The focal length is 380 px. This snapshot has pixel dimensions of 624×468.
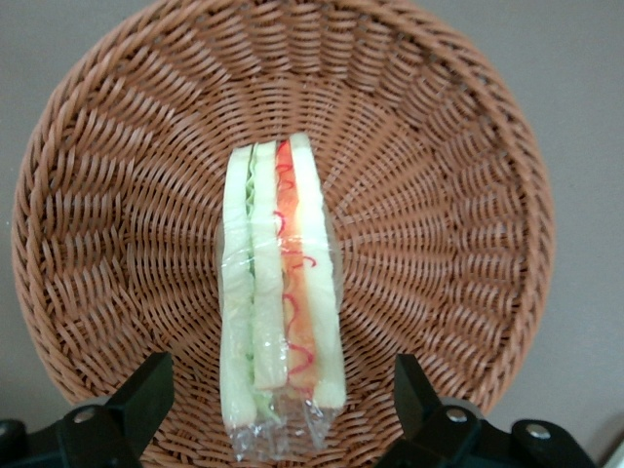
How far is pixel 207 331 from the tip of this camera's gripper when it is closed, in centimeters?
10.3

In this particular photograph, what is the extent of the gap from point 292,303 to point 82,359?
14.6cm

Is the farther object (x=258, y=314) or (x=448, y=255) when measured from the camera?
(x=448, y=255)

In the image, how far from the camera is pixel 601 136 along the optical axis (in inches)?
10.40

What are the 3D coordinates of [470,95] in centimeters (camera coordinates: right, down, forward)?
(8.4, -7.8, 20.3)

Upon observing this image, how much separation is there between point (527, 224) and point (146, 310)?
237 millimetres

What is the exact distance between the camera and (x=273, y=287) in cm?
15.3

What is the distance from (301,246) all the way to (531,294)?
0.447 ft

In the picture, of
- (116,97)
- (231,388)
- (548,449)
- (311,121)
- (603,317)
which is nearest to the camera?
(548,449)

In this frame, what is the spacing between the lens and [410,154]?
24.0 cm

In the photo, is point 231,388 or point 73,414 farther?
point 231,388

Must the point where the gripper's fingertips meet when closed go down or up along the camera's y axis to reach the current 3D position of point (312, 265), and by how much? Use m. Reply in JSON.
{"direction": "up", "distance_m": 0.041}

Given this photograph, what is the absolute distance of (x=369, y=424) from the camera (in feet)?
0.79

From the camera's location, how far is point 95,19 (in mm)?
235

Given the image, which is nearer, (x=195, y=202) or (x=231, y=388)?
(x=231, y=388)

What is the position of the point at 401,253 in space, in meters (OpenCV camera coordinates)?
(0.056, 0.010, 0.245)

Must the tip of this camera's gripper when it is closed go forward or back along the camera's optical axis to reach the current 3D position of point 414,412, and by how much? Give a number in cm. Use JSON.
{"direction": "back", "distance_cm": 4.6}

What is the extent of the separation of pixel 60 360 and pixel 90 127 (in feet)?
0.42

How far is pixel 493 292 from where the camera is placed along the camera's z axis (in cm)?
22.7

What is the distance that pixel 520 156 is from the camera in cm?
20.0

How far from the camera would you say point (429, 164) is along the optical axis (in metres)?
0.24

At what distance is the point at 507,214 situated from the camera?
0.22 meters

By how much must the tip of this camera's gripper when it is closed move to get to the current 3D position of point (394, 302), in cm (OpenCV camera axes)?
(6.5, -1.0, 8.6)

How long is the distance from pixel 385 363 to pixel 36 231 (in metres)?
0.22

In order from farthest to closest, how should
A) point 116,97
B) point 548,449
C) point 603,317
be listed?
1. point 603,317
2. point 116,97
3. point 548,449

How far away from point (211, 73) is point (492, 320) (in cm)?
22.3

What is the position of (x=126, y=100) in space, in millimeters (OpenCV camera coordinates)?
(-103, -76, 205)
